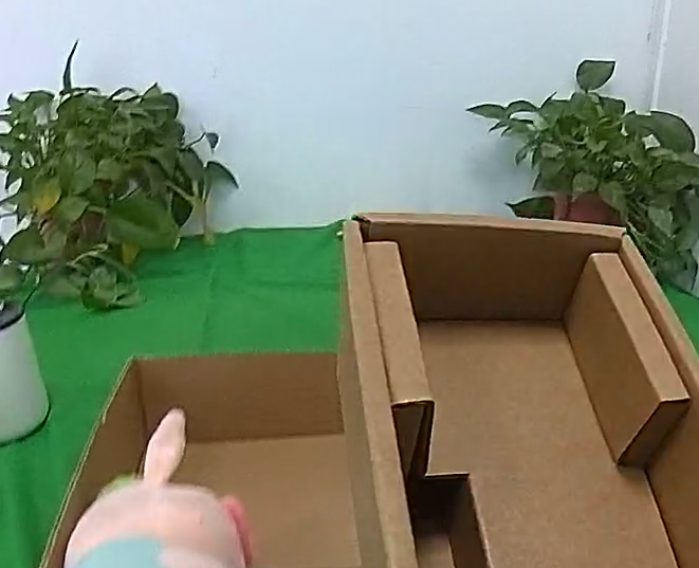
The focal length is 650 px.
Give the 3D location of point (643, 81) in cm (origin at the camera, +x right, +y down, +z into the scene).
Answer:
(60.0, -47.3, 124.7)

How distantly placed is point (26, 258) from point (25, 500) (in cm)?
50.2

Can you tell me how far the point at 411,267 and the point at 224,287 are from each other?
779 millimetres

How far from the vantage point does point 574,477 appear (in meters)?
0.138

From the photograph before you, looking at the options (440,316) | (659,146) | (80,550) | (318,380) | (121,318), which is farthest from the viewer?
(659,146)

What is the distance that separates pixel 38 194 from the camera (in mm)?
921

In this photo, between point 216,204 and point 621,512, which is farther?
point 216,204

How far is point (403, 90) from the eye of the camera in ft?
4.024

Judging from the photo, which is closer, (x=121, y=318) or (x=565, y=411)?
(x=565, y=411)

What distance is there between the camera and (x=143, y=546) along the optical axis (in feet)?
0.845

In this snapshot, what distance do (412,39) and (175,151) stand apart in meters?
0.491

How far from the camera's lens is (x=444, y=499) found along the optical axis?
0.137 metres

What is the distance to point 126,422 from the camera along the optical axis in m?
0.448

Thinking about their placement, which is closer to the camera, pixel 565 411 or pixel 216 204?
pixel 565 411

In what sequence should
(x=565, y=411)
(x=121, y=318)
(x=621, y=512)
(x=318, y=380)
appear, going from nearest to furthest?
(x=621, y=512) < (x=565, y=411) < (x=318, y=380) < (x=121, y=318)

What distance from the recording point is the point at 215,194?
1249 mm

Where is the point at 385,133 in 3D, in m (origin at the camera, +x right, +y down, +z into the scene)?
(0.064, -0.299, 1.249)

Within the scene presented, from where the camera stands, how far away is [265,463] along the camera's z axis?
0.483 meters

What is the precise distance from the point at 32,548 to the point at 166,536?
0.633ft

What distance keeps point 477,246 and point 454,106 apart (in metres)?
1.145

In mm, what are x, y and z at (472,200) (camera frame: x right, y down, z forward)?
(244, -177, 1305)

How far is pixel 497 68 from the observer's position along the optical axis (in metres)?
1.224

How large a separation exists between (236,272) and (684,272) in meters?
0.773
